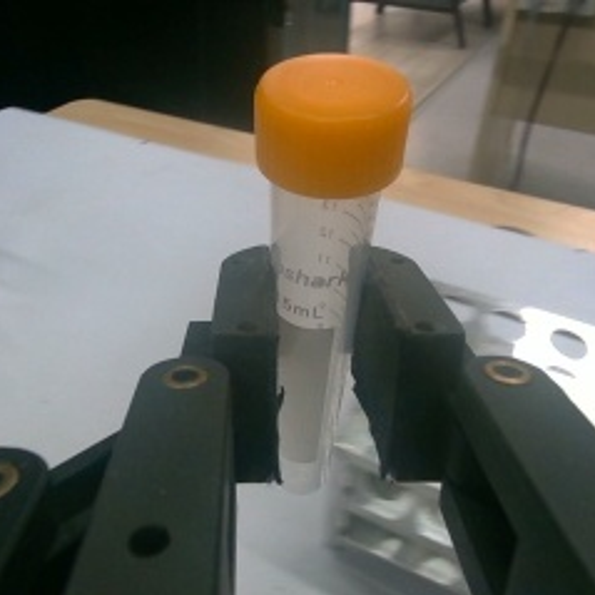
[request] How wide should I open the fingers to get around the orange cap near 332,98? Use centimetres. Roughly is fine.
[reply] 2 cm.
[request] Find the depth of the orange cap near 332,98. Use centimetres. Roughly is fine.
[reply] 7 cm.
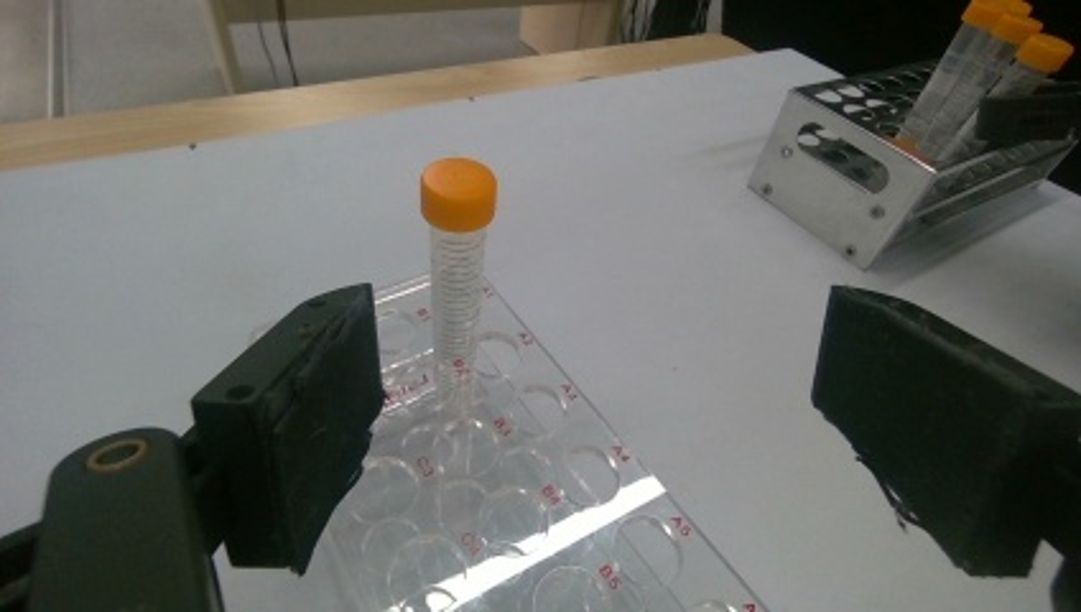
[request] Find the depth of the orange cap near 455,179. Use centimetres. Roughly is fine.
[reply] 15 cm.
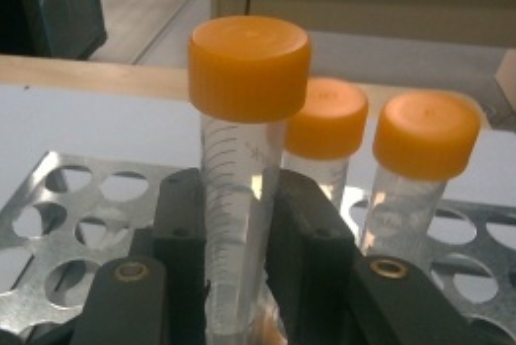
[request] Find the depth of the orange-capped tube near 430,119. Use centimetres. Roughly is fine.
[reply] 9 cm.
